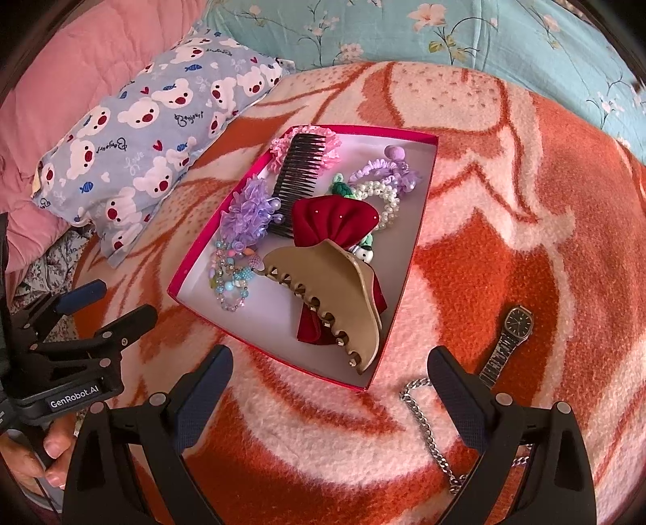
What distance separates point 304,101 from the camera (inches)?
14.6 in
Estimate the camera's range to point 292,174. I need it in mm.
267 mm
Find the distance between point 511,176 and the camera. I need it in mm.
237 mm
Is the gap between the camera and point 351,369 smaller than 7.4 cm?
no
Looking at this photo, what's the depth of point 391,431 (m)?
0.146 m
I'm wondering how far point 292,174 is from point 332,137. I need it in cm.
7.1 cm
